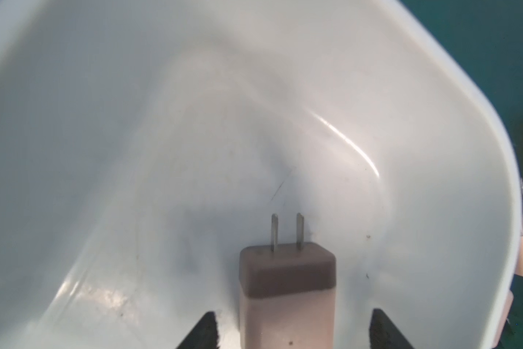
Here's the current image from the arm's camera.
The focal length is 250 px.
The gripper needs to line up with the pink plug @ column 287, row 301; what side-to-side move does that take, in meters? left: 0.003
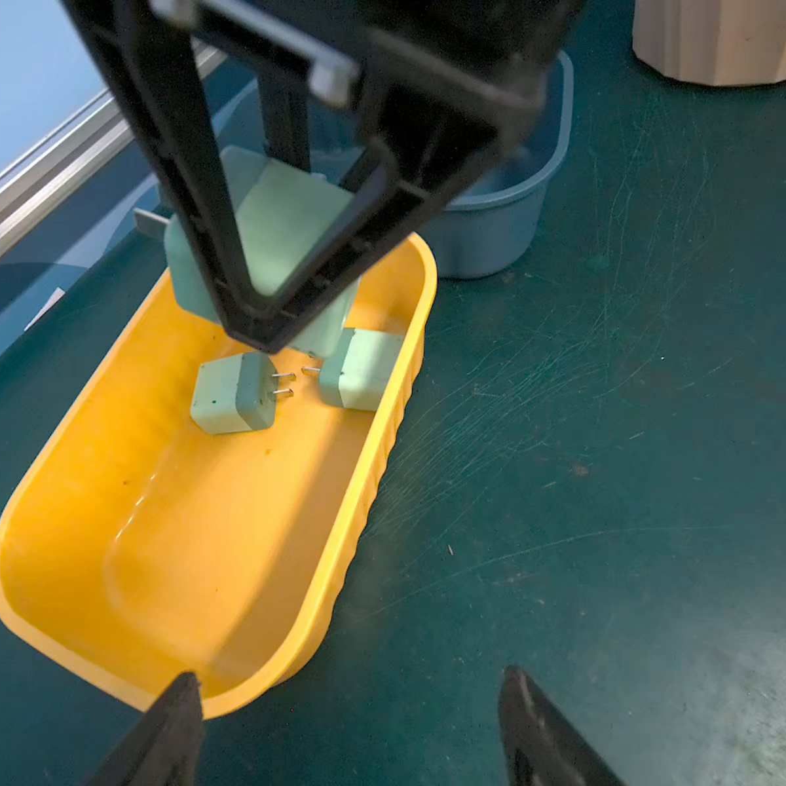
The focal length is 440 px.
The gripper needs to line up with the blue bin @ column 496, row 224; what side-to-side move does that take, in meters? right: 0.082
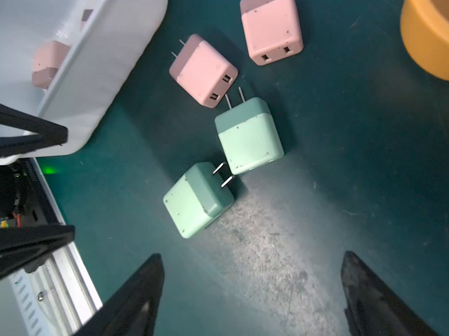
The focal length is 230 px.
The gripper needs to line up with the pink plug @ column 49, row 58; what side-to-side move does that take, in meters? left: 0.233
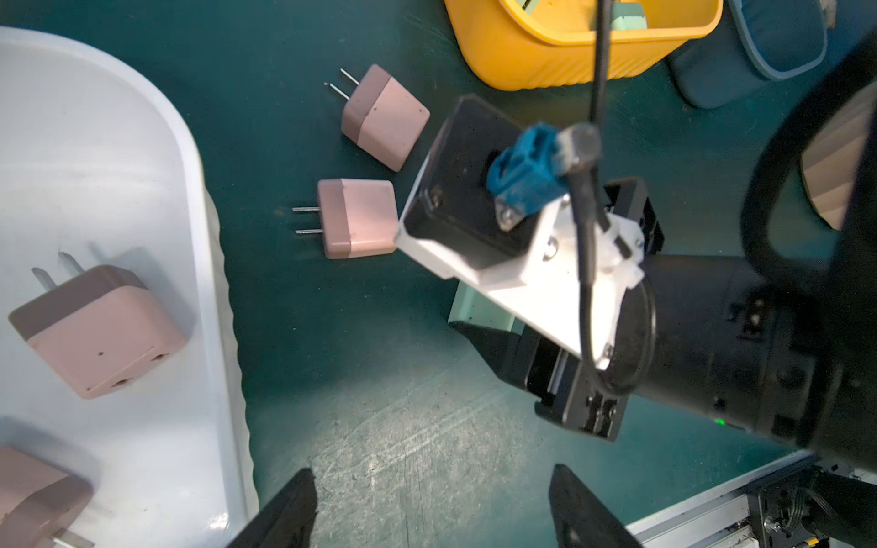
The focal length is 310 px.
The gripper needs to line up with the white tray @ column 118, row 165; what side-to-side move does that take, in meters? left: 0.163
